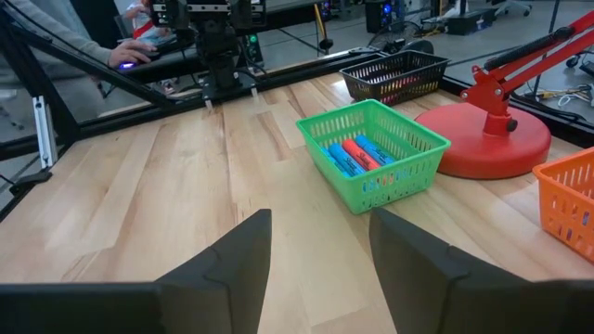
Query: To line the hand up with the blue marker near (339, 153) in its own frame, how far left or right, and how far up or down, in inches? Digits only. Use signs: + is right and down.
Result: [+1.8, +2.3]
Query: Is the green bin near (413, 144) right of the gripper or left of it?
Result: right
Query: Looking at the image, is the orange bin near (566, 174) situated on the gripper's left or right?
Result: right
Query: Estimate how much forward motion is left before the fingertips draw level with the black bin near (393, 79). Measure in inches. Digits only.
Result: 15.9
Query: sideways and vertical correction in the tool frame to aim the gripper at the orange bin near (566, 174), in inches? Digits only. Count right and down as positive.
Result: [+8.3, +1.3]
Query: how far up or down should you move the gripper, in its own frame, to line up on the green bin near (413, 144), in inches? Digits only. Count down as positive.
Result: +1.4
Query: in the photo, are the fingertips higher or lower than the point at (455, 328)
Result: higher
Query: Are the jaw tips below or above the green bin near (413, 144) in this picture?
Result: below
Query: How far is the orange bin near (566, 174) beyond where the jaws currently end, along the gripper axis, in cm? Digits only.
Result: 12.9
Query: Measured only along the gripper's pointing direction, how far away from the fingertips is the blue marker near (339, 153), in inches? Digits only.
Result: 10.5
